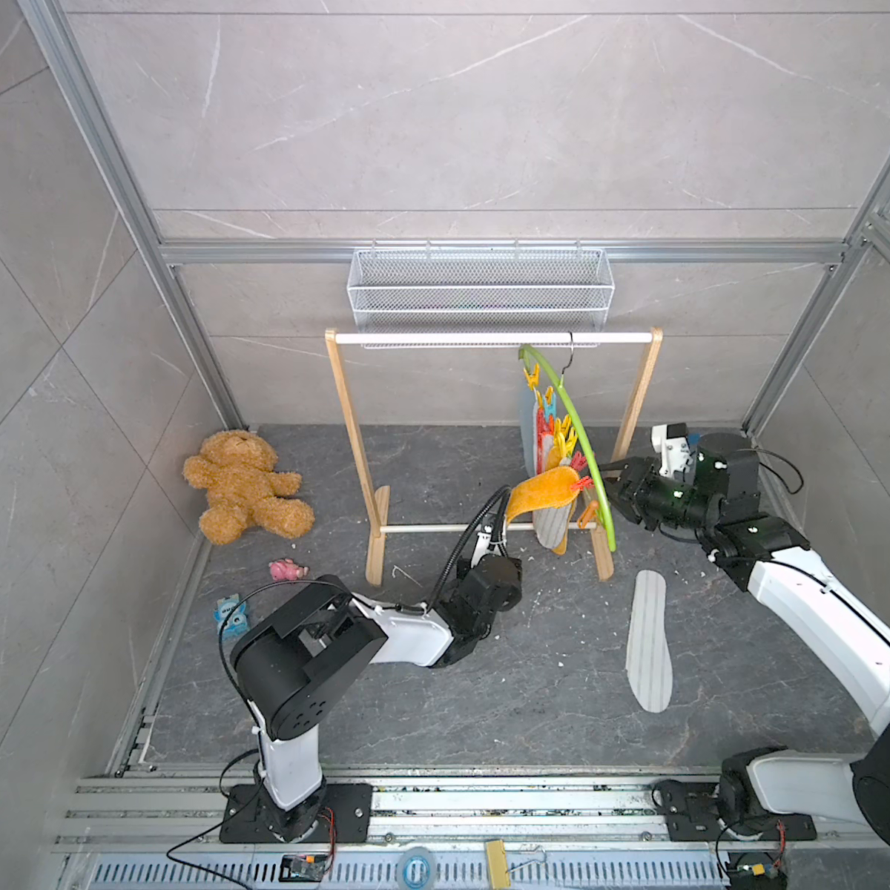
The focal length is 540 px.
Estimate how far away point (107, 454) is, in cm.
84.9
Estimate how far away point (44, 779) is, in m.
0.722
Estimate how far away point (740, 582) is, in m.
0.591
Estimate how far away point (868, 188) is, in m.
0.872
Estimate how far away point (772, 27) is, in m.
0.714
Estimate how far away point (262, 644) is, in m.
0.500
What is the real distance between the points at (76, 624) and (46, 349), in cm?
37.9
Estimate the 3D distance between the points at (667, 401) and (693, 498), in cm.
60.6
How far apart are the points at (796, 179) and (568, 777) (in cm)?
99.6
